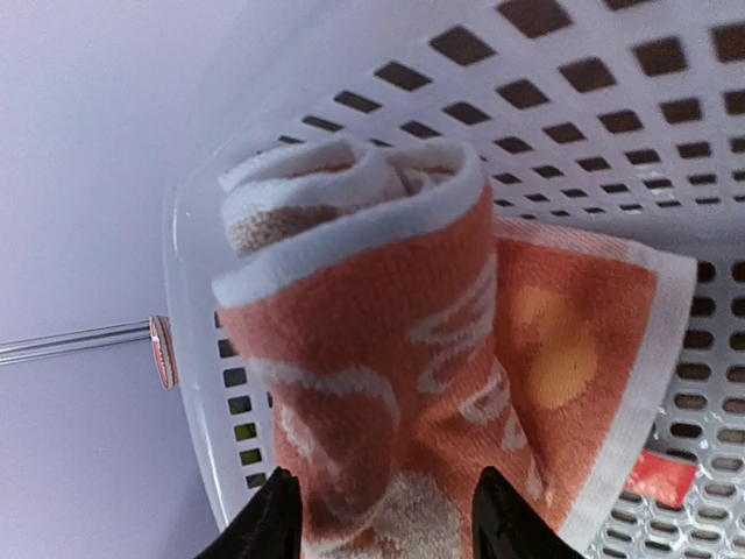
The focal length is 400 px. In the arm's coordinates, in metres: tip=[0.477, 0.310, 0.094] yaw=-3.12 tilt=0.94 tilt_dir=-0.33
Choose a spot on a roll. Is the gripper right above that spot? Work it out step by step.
Roll: pixel (384, 525)
Spot straight below the gripper: (384, 488)
Gap right in the picture ≈ 0.000 m
Gap up in the picture ≈ -0.015 m
Picture right, in the arm's axes = (cos(yaw), sin(yaw)) = (cos(-3.12), sin(-3.12)) = (-1.000, -0.022)
Picture up, in the arm's axes = (-sin(yaw), cos(yaw)) = (0.022, -1.000)
Move = gap right × picture right + gap up × picture up = 0.000 × (-1.000, -0.022) + (-0.015) × (0.022, -1.000) = (0.000, 0.015) m
Goal = tip + move = (0.477, 0.310) + (0.000, 0.015) = (0.477, 0.325) m
Distance to move = √(0.000² + 0.015²) = 0.015 m
Lined up (within 0.02 m)? 0.015 < 0.02, so yes
